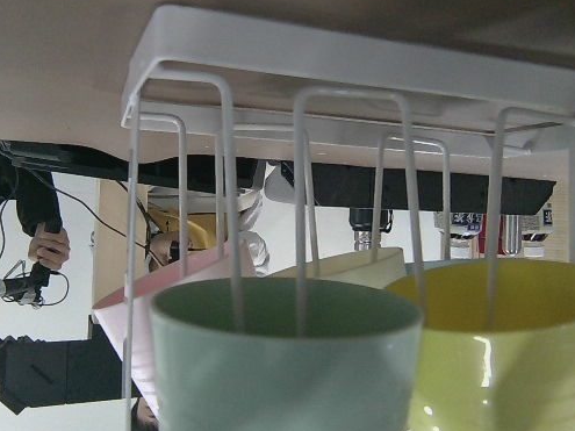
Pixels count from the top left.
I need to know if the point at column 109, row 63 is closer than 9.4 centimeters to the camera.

no

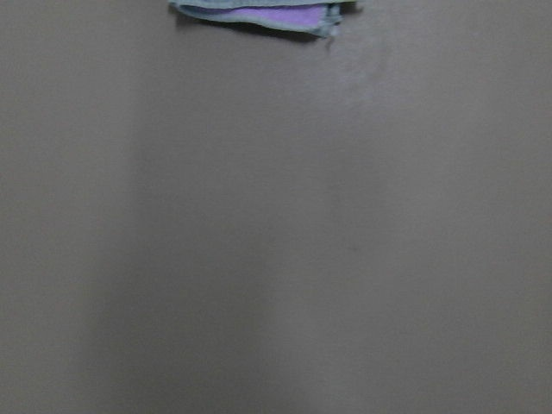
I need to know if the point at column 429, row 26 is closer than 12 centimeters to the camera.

no

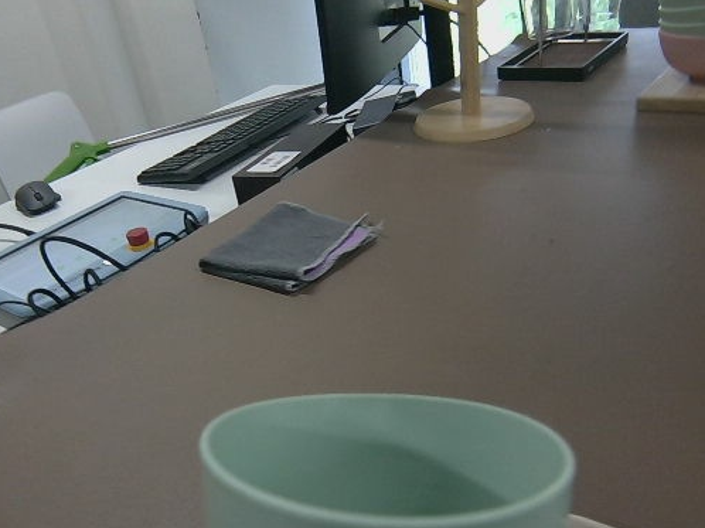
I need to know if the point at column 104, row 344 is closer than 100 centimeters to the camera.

yes

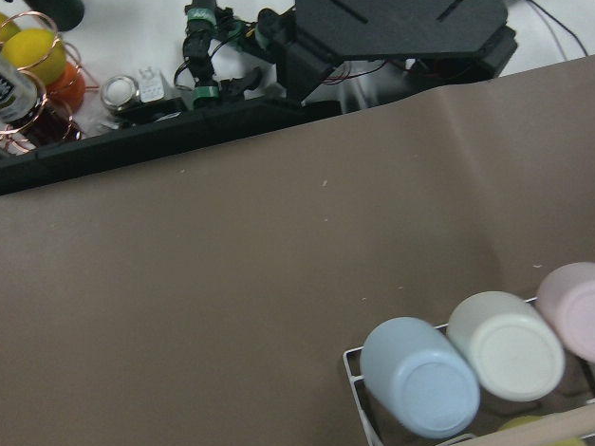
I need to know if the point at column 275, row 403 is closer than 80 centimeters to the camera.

yes

